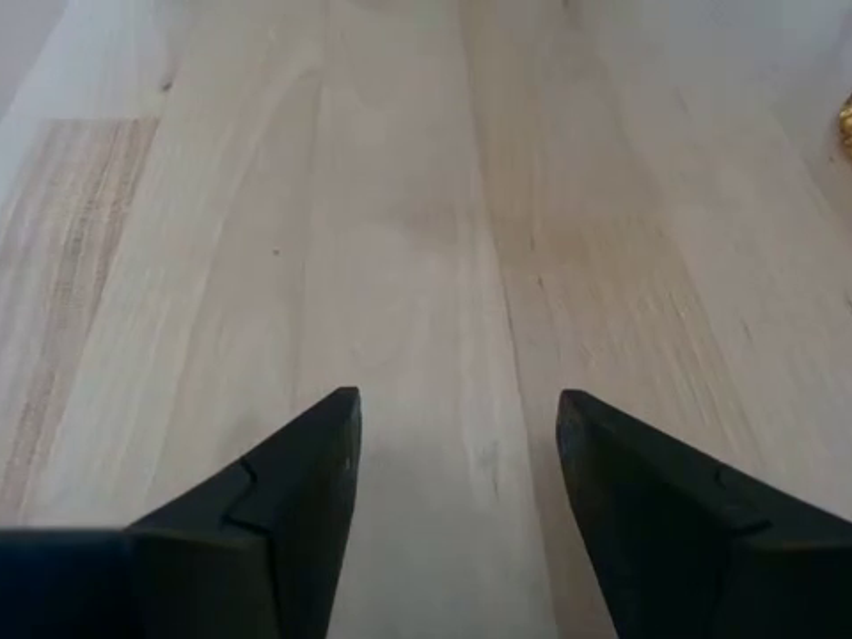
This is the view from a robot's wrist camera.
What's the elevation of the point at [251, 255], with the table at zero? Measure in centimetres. 0.0
